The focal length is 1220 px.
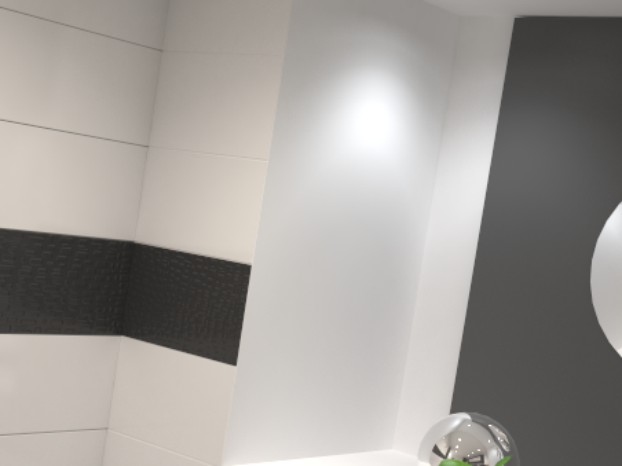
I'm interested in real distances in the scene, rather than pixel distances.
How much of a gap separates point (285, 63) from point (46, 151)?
68 cm

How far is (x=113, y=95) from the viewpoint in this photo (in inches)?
134

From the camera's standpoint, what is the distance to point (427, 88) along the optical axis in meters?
3.83

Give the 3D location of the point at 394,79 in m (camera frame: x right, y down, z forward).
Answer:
(0.24, -0.46, 3.68)

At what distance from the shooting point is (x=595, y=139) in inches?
142

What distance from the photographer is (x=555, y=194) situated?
3666mm

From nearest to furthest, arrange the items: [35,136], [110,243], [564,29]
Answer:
[35,136]
[110,243]
[564,29]

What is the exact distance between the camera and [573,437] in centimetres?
357

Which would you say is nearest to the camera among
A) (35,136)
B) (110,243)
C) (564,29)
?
(35,136)

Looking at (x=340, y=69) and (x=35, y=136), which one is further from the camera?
(x=340, y=69)

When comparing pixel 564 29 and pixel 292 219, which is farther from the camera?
pixel 564 29

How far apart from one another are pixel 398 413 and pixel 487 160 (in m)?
0.85

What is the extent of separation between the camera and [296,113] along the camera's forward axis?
3336mm

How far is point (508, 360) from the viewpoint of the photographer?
3.71 metres

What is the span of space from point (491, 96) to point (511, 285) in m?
0.59

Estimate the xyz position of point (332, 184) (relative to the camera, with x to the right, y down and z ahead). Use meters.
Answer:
(0.06, -0.14, 3.51)

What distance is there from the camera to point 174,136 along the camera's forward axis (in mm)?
3475

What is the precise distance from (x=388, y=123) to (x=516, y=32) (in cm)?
49

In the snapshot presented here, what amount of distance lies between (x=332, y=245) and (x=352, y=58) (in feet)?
1.76

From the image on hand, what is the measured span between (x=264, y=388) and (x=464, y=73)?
123 cm

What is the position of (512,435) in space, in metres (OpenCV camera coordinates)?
(0.60, 0.60, 3.68)

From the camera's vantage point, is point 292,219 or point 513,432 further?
point 513,432

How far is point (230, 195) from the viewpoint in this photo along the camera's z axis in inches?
131
